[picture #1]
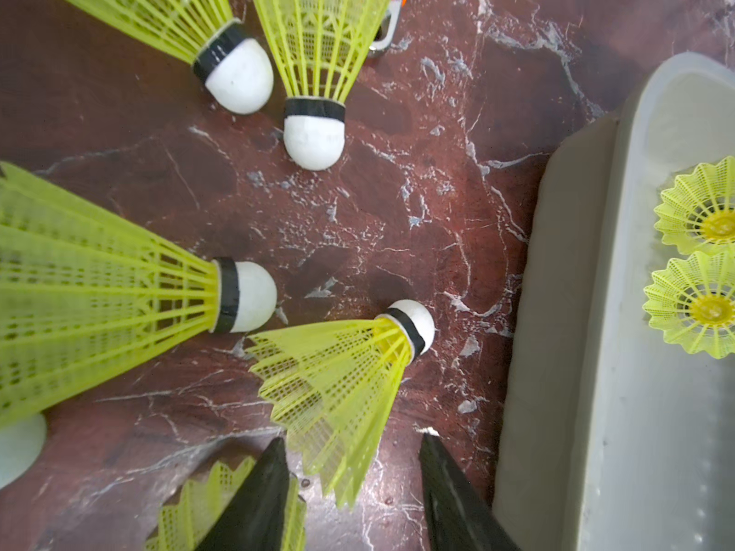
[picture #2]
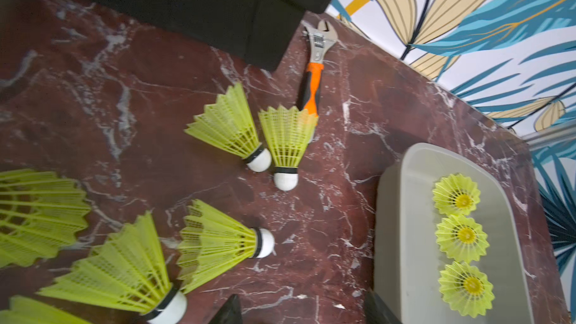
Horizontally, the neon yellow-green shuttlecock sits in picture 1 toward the right.
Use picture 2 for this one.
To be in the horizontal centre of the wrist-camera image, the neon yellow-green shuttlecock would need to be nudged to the left.
